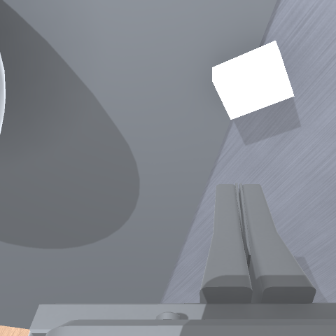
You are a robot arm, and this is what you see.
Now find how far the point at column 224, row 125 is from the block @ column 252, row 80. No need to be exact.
About 3 centimetres, straight-line.

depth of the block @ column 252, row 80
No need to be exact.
14 centimetres, roughly.

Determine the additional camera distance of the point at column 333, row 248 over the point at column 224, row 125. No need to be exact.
6 centimetres behind.

